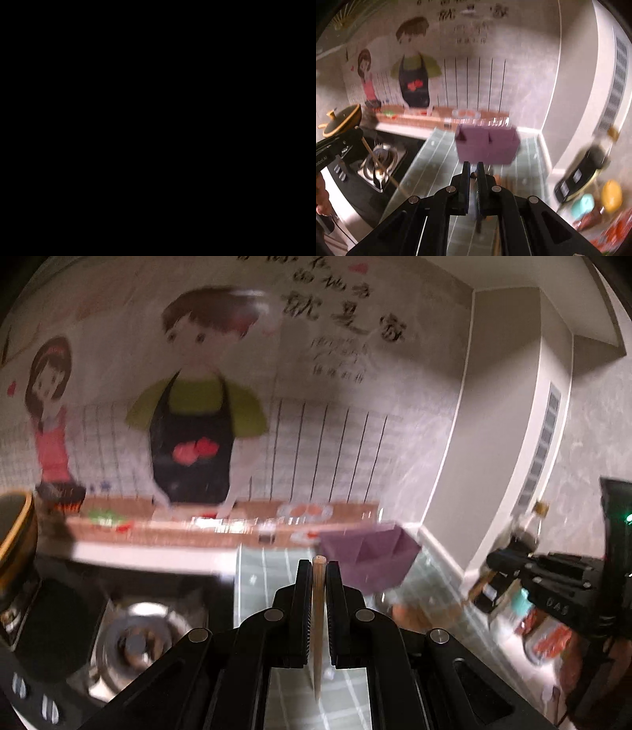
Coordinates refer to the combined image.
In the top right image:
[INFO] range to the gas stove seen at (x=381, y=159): 13 inches
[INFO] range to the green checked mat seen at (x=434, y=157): 16 inches
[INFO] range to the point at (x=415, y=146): 17 inches
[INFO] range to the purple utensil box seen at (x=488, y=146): 13 inches
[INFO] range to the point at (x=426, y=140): 18 inches
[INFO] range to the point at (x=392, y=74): 16 inches
